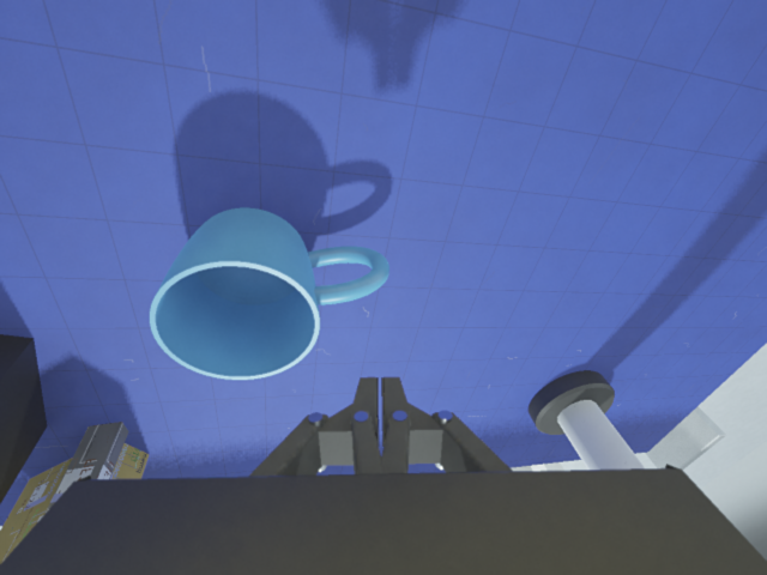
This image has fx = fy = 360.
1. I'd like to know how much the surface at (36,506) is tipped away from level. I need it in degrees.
90
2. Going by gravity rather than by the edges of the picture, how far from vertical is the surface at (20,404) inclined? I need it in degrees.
0
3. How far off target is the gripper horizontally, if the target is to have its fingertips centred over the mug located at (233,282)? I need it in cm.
6.1
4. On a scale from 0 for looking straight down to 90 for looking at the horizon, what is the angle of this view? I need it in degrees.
39
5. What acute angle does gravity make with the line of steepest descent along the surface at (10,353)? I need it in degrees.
0
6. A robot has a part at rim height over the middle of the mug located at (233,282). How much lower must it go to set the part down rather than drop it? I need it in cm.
5.8
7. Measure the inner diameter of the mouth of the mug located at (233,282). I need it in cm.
7.3
